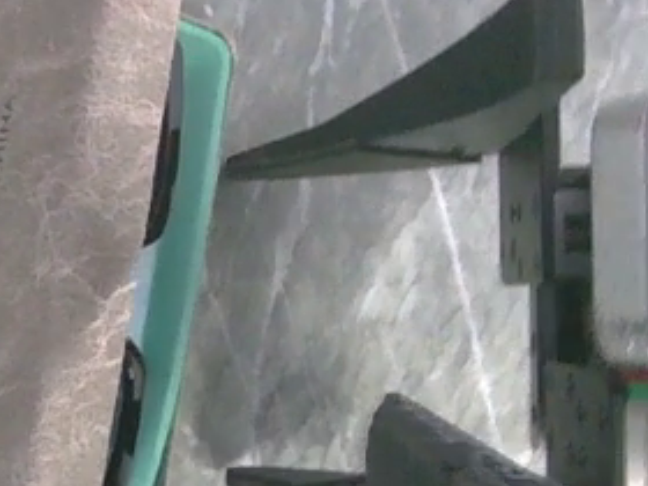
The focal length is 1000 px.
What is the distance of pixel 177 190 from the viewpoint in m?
0.266

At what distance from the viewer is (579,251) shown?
26.0 cm

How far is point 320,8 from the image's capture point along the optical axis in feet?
1.096

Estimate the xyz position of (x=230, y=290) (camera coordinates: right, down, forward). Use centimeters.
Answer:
(-3.0, 1.5, 30.8)

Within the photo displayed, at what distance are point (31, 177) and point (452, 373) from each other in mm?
222

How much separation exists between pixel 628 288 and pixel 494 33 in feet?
0.279

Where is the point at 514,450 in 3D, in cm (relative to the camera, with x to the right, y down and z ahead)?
(7.1, 8.0, 40.3)

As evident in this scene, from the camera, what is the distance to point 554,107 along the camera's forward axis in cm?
25.9

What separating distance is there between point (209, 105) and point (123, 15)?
0.092 meters

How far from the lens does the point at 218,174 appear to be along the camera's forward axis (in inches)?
11.88

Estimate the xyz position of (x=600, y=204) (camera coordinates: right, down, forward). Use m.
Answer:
(0.042, -0.006, 0.169)

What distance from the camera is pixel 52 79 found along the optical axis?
0.626 ft

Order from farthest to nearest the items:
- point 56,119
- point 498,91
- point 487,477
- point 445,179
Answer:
1. point 445,179
2. point 498,91
3. point 56,119
4. point 487,477

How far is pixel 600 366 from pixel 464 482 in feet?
0.375

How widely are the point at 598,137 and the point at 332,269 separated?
0.571 ft

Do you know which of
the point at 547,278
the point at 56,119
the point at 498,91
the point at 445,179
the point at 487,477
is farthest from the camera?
the point at 445,179

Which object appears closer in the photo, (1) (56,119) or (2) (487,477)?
(2) (487,477)

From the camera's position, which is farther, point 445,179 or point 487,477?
point 445,179

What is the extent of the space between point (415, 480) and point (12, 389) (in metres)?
0.088

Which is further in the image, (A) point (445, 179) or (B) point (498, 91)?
(A) point (445, 179)

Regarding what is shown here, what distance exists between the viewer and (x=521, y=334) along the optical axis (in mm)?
404

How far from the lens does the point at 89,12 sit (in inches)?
7.30

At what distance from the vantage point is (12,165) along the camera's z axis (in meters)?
0.195
